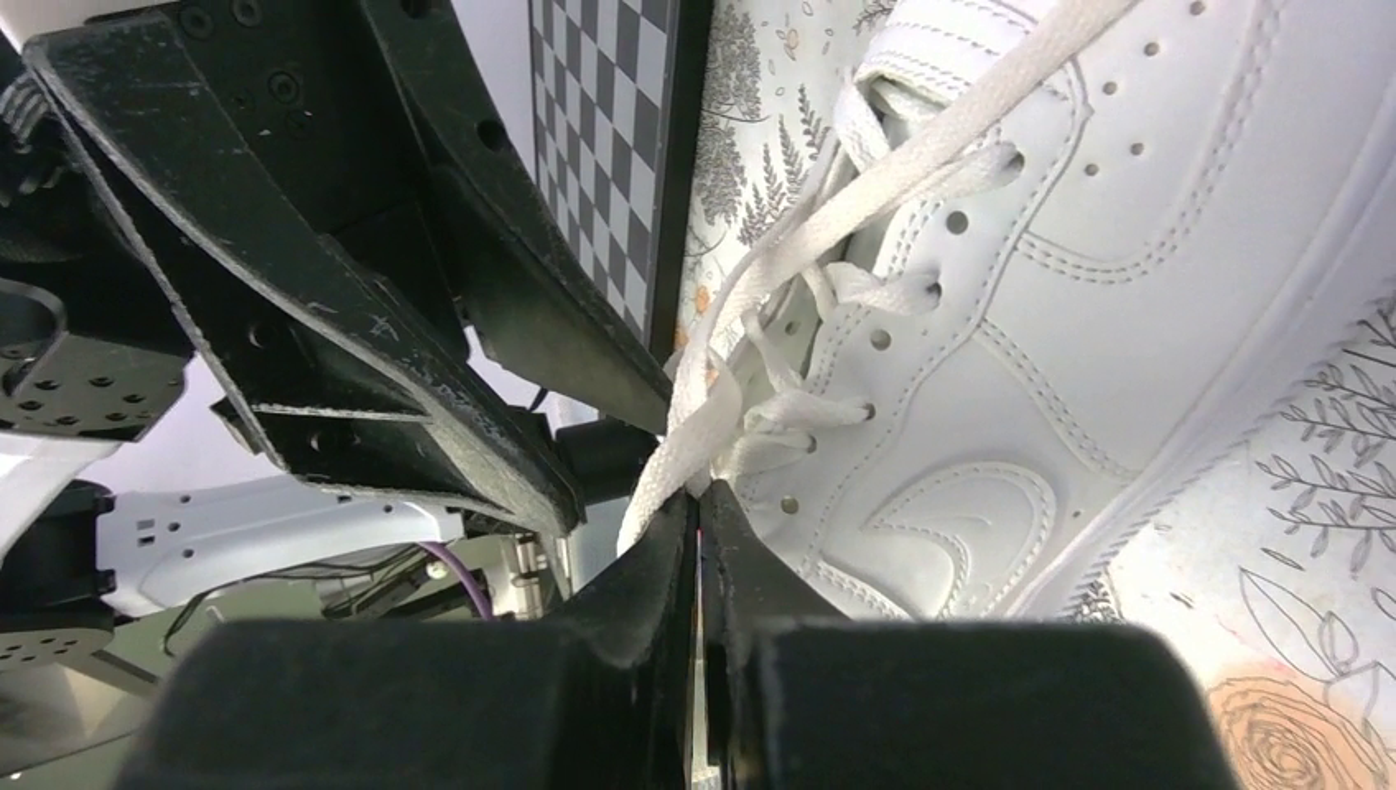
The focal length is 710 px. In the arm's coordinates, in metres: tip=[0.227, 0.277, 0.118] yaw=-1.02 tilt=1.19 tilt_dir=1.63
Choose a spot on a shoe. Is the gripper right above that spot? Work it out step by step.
Shoe: pixel (1097, 204)
Going straight down, the gripper lands at: (1087, 398)
Error right in the image ≈ 0.035 m
Error up in the image ≈ 0.058 m
Image right, in the arm's axes = (cos(yaw), sin(yaw)) = (cos(-1.02), sin(-1.02)) = (0.523, -0.852)
Image up, in the arm's axes = (-sin(yaw), cos(yaw)) = (0.852, 0.523)
Move = error right × image right + error up × image up = 0.035 × (0.523, -0.852) + 0.058 × (0.852, 0.523) = (0.068, 0.001) m
Goal = tip + move = (0.227, 0.277) + (0.068, 0.001) = (0.295, 0.278) m
Length of the move = √(0.068² + 0.001²) = 0.068 m
Lined up (within 0.02 m)? 0.068 ≥ 0.02, so no
